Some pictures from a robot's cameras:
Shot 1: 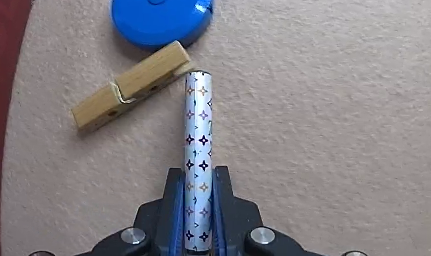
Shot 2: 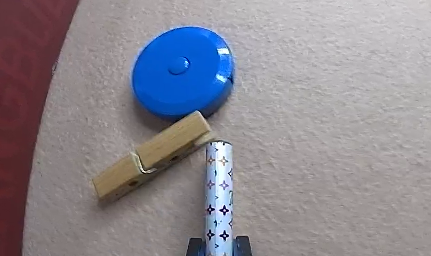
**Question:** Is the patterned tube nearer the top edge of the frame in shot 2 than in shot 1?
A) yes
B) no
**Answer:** B

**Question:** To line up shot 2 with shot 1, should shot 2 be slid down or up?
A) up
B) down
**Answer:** A

